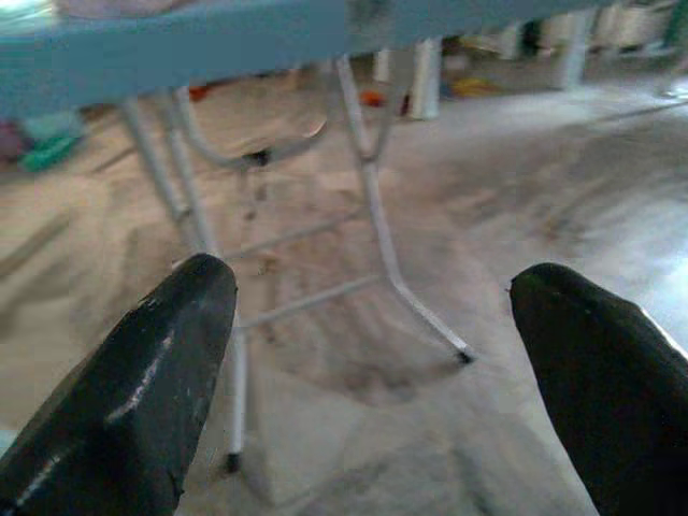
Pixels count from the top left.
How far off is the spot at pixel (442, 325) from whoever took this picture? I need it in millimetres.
935
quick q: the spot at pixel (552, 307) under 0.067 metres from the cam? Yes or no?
no
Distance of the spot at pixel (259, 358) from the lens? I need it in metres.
0.902
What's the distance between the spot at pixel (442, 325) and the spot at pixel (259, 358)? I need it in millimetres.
392
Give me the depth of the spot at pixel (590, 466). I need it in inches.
2.9
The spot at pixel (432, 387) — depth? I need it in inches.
33.0
